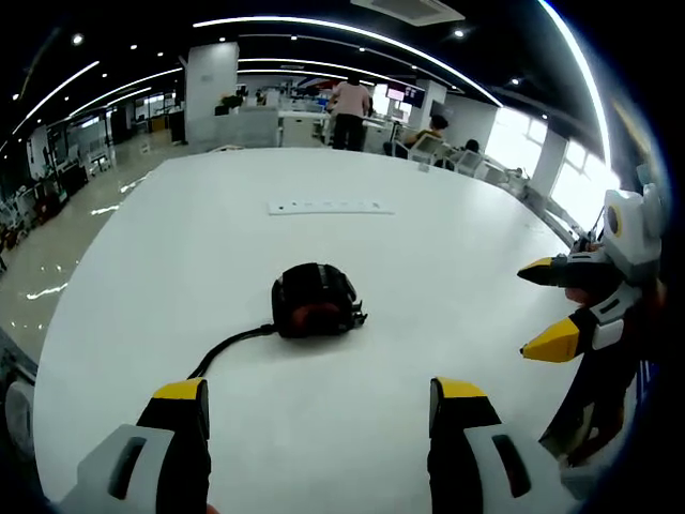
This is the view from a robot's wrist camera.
Looking through the camera, point <394, 114> is about one hundred twenty-four inches away.
Point <226, 357> lies at roughly nine inches from the camera.
Seen from the camera, point <355, 431> lies at a depth of seven inches.
Relative to the camera, point <363, 207> sits at a depth of twenty-one inches.
Looking through the camera, point <476, 107> is about one hundred fifty-seven inches away.
From where the picture was taken, point <362, 189> is about twenty-five inches away.
